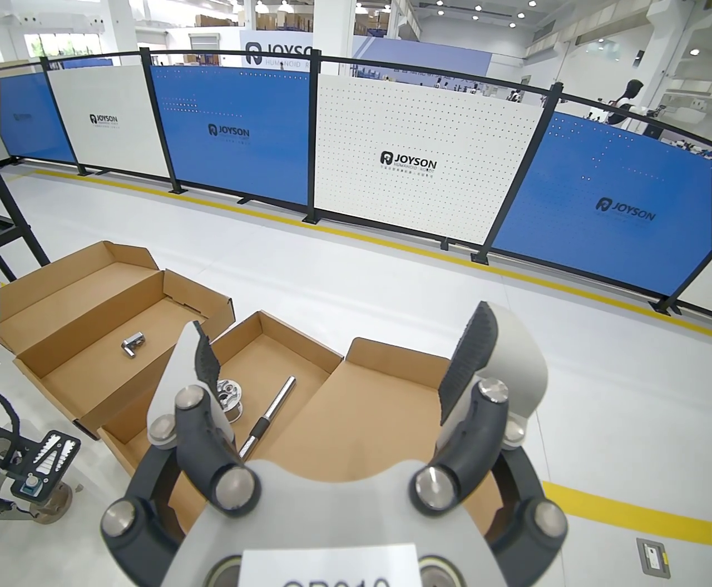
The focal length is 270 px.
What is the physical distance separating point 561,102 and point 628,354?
1.310 metres

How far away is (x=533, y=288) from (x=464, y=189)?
2.356 feet

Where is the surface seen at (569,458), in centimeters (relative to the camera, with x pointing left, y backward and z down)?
(-76.5, -87.8, 59.7)

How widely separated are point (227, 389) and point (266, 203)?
6.005 feet

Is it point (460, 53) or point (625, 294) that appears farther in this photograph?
point (460, 53)

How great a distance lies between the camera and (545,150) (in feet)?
4.437

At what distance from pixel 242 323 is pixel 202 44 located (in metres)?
5.977

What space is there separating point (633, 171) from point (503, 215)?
26.39 inches

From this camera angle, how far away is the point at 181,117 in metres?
1.788

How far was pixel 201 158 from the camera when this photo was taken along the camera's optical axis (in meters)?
1.899

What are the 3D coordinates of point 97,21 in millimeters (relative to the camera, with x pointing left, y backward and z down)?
(3516, -3310, -3714)

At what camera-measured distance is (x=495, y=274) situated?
1.610 metres

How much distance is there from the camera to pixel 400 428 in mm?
369

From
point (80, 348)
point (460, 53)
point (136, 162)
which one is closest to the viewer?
point (80, 348)

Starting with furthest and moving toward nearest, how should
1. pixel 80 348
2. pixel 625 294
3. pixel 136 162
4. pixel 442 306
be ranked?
1. pixel 136 162
2. pixel 625 294
3. pixel 442 306
4. pixel 80 348

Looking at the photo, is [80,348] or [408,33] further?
[408,33]

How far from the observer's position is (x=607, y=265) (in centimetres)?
152.0

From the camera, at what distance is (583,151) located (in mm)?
1303

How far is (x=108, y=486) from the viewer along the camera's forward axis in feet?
1.128

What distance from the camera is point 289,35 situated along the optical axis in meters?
4.039

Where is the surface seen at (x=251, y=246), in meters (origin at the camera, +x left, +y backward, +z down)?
(0.557, -1.574, -0.220)

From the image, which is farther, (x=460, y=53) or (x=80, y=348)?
(x=460, y=53)

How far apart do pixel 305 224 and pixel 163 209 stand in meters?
0.956
